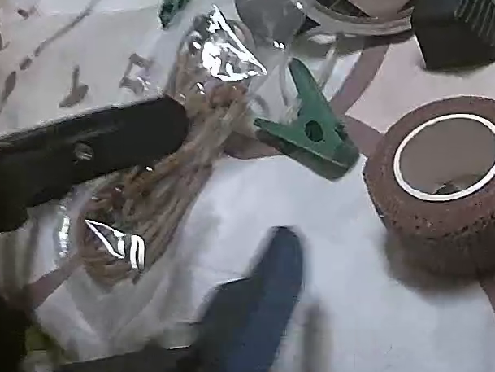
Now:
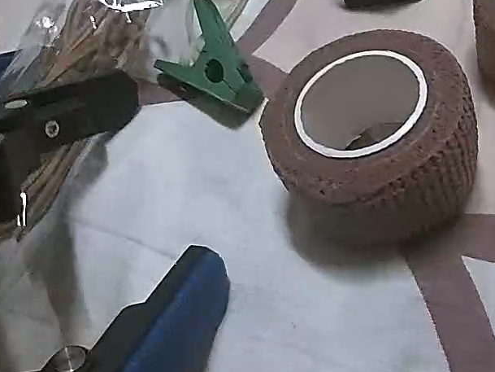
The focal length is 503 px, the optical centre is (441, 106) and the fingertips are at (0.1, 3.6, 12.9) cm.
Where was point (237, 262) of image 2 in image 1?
[341, 292]
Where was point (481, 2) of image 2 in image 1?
out of view
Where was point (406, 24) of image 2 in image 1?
[484, 87]
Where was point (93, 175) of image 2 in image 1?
[208, 224]
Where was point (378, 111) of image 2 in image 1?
[463, 164]
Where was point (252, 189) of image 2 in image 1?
[351, 231]
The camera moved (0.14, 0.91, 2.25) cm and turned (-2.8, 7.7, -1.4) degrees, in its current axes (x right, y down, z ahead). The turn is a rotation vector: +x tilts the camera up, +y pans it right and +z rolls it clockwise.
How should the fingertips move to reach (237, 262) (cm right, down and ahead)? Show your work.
Same point in image 1: (341, 292)
Lens distortion: too large to triangulate
Depth ≈ 10.9 cm
Right of the camera ≈ -4.9 cm
Down from the camera ≈ 3.7 cm
Offset = (right, down, depth) − fingertips = (-4.9, 3.7, 10.9) − (0.1, 3.6, 12.9) = (-5.0, 0.1, -2.0) cm
Would the fingertips close on that exact spot? maybe
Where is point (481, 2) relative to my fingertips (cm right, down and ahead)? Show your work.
Same point in image 1: out of view, so can't triangulate
Depth ≈ 13.0 cm
Right of the camera = (x − centre x) × depth / focal length = (481 − 441) × 13.0 / 503 = 1.0 cm
Down from the camera = (y − centre y) × depth / focal length = (2 − 106) × 13.0 / 503 = -2.7 cm
Offset = (right, down, depth) − fingertips = (1.0, -2.7, 13.0) − (0.1, 3.6, 12.9) = (0.9, -6.3, 0.1) cm
Would the fingertips close on that exact spot? no
